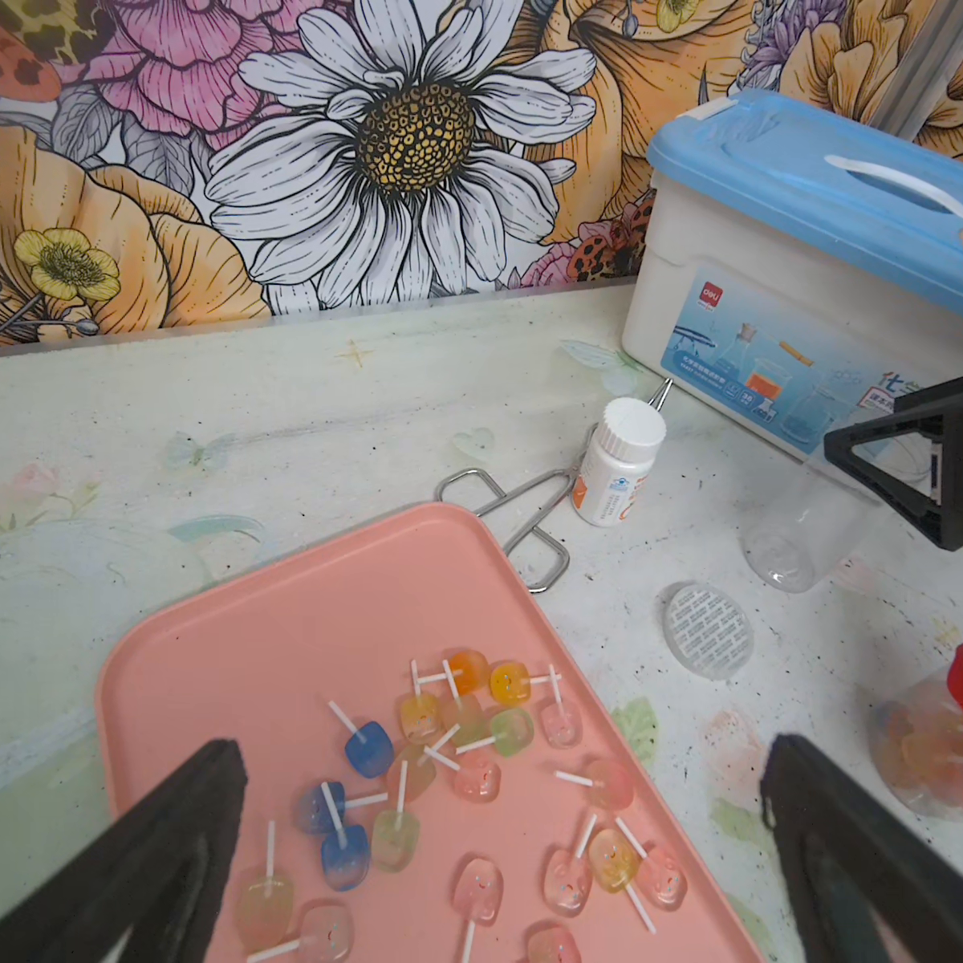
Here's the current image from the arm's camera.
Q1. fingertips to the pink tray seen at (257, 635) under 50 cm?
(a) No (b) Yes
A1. (b) Yes

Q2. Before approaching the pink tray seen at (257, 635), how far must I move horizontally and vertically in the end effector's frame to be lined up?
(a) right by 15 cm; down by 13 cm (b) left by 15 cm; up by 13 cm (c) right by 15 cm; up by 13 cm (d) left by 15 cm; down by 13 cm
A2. (d) left by 15 cm; down by 13 cm

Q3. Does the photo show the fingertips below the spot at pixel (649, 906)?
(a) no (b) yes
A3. (a) no

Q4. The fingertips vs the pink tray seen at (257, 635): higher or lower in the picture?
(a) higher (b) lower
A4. (b) lower

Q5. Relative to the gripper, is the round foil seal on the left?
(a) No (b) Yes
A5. (a) No

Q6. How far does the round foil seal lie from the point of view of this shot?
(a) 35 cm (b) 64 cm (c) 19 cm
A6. (a) 35 cm

